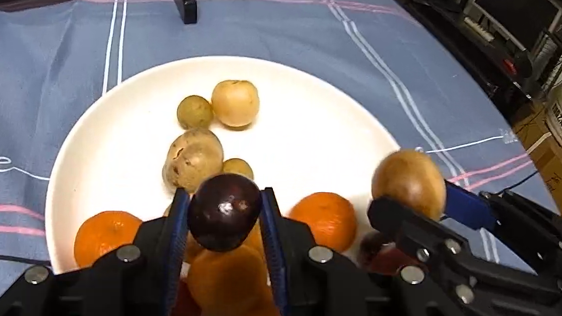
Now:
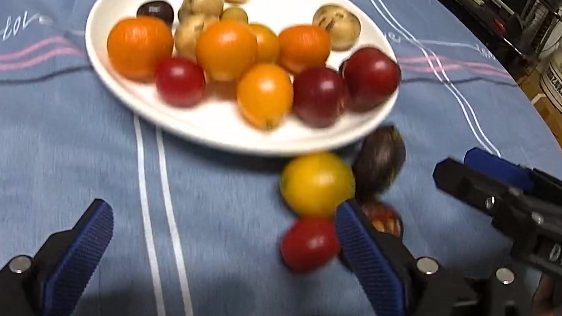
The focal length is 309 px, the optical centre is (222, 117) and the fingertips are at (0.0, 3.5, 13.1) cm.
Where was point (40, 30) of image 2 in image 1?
out of view
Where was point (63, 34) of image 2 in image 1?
[24, 186]
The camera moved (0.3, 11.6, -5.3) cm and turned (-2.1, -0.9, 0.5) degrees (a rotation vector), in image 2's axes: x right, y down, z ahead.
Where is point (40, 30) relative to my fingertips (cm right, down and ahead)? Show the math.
In image 1: out of view, so can't triangulate
Depth by eye: about 22.8 cm
Right of the camera: about -15.9 cm
Down from the camera: about -7.6 cm
From the fingertips = (right, down, depth) - fingertips = (-15.9, -7.6, 22.8) - (0.0, 3.5, 13.1) = (-15.9, -11.1, 9.7) cm
Between the fingers? no
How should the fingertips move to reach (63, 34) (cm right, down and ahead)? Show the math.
In image 1: (24, 186)
Lens distortion: too large to triangulate
Depth by eye: about 23.1 cm
Right of the camera: about -13.5 cm
Down from the camera: about -7.0 cm
From the fingertips = (right, down, depth) - fingertips = (-13.5, -7.0, 23.1) - (0.0, 3.5, 13.1) = (-13.5, -10.5, 10.0) cm
Between the fingers? no
